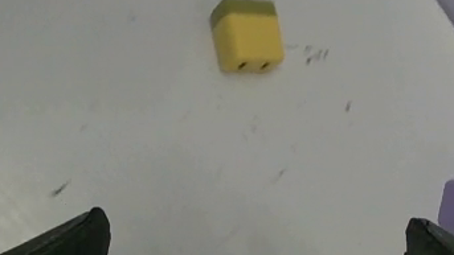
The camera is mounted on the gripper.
Query: Side offset from my fingertips to the yellow plug adapter?
Result: Just about 18 mm to the left.
